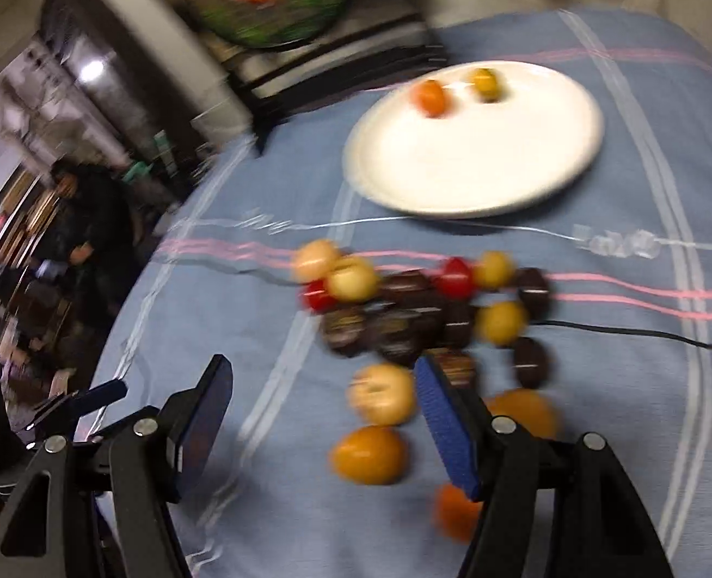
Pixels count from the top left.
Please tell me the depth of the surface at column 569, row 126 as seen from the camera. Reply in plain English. That's 23.5 cm.
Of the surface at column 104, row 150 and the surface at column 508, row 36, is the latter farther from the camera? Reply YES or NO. NO
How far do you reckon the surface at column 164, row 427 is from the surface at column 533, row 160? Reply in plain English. Around 31.2 cm.
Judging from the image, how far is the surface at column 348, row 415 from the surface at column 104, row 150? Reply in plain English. 232.3 cm
